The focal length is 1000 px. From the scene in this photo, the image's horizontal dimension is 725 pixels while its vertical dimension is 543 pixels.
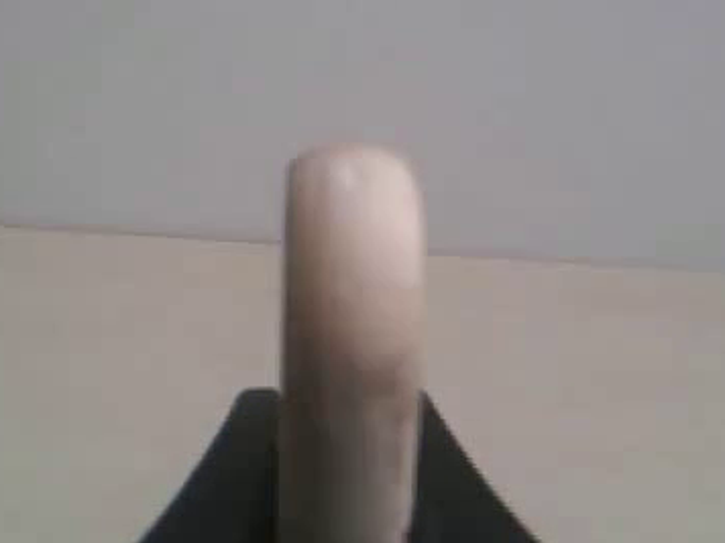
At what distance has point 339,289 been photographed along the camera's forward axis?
0.254 feet

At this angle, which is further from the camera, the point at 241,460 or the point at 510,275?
the point at 510,275

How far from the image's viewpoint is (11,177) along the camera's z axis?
0.53 meters

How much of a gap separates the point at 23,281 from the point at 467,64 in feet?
0.81

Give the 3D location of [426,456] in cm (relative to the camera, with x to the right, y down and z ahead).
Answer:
(0.6, 1.8, 9.9)

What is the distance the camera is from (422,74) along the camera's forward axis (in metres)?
0.48

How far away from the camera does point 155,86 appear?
0.49 meters

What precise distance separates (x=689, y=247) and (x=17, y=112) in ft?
1.15

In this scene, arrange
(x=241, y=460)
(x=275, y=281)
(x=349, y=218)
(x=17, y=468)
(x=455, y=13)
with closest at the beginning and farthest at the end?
1. (x=349, y=218)
2. (x=241, y=460)
3. (x=17, y=468)
4. (x=455, y=13)
5. (x=275, y=281)

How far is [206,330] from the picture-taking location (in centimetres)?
47.4

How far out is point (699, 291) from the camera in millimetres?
509

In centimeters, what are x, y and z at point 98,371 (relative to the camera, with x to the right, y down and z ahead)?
(-11.7, 4.4, 44.7)

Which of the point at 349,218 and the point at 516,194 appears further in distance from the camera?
the point at 516,194

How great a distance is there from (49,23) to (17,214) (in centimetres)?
11.7

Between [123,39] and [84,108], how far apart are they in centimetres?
4.6

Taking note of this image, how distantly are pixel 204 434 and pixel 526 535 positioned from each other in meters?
0.34

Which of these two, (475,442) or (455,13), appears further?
(455,13)

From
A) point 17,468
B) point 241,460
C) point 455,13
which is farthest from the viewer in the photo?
point 455,13

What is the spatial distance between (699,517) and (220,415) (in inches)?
7.45

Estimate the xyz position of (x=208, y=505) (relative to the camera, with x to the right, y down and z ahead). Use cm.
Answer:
(-1.4, 2.1, 9.1)

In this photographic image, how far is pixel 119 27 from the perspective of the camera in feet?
1.57

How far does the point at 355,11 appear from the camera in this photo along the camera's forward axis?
463 mm

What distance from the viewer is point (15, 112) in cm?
51.0
